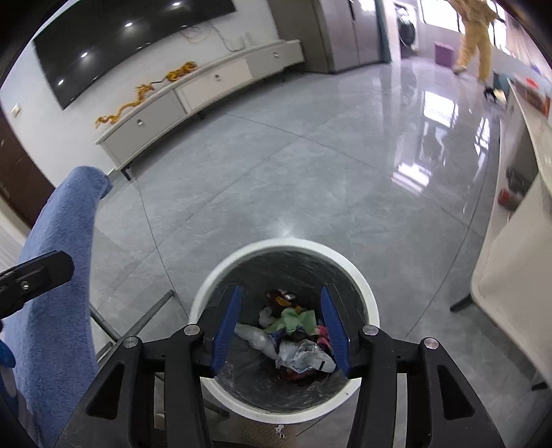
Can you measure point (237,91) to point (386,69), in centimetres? 149.4 centimetres
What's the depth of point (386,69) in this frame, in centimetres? 142.9 centimetres
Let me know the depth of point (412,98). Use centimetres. 99.2 centimetres
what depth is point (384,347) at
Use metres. 0.066 metres
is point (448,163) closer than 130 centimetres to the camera Yes
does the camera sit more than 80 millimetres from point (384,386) No
